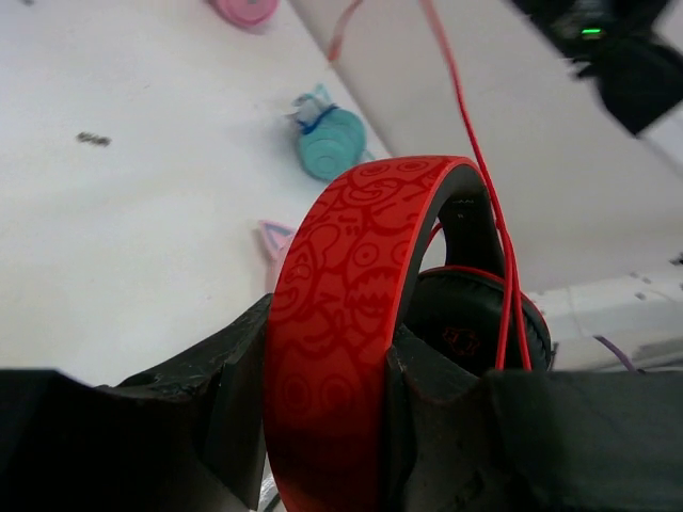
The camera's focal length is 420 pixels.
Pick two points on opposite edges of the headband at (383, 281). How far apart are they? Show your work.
Actual size ≈ 10.2 cm
Edge pixels: (277, 484), (450, 157)
Apparent size = √((450 − 277)² + (484 − 157)²) = 370 px
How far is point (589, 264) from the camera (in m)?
0.743
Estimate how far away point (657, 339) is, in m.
0.719
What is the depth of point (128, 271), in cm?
38.1
